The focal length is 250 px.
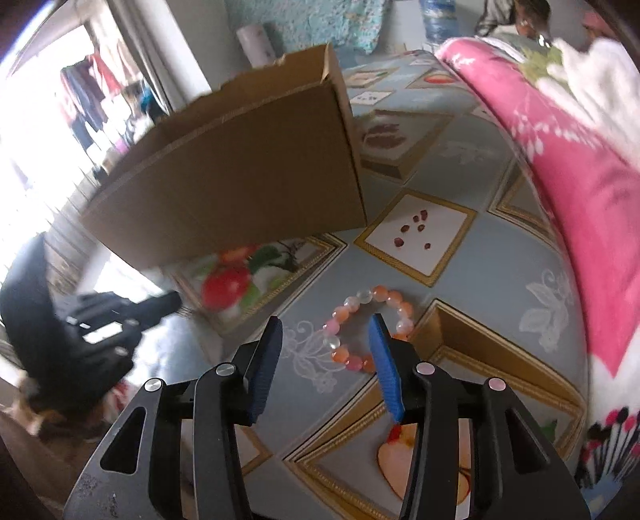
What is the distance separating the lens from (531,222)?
124mm

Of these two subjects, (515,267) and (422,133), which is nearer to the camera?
(515,267)

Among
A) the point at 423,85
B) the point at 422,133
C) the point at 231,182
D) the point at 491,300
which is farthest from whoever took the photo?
the point at 423,85

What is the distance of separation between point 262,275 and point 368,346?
0.095 meters

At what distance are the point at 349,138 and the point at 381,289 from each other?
0.086 m

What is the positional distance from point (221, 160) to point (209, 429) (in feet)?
0.422

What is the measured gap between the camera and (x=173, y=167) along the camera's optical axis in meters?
0.120

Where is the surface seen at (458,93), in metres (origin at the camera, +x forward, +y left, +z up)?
(0.240, -0.179, 0.232)

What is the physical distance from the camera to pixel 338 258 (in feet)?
0.550

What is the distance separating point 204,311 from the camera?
17.5 centimetres

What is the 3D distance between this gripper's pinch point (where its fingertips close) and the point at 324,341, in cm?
1.4

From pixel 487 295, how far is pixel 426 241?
0.054 meters

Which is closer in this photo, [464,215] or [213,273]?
[464,215]

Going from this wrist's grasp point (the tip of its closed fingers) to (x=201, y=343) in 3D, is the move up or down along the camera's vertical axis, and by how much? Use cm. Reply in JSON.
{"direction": "down", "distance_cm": 2.6}

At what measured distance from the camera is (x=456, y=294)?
0.124m

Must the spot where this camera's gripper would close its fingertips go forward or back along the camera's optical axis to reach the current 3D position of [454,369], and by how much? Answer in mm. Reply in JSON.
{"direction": "back", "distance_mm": 26}

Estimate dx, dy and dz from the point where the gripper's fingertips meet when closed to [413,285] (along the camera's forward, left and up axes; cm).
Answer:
(0.9, -5.0, 2.3)

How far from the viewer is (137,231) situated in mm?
172

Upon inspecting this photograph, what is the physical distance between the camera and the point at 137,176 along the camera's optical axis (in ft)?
0.396

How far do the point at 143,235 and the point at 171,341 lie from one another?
0.100 m

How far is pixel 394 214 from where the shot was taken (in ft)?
0.566

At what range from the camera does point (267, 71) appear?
0.766 feet

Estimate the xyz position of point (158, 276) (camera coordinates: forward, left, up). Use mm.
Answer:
(220, 184, -16)

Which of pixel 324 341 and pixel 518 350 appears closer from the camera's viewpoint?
pixel 518 350

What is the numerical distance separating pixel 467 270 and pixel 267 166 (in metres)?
0.131

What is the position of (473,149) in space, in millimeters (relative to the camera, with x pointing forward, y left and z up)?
(177, -132, 103)

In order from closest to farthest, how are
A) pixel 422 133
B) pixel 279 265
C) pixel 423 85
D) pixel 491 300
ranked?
1. pixel 491 300
2. pixel 279 265
3. pixel 422 133
4. pixel 423 85
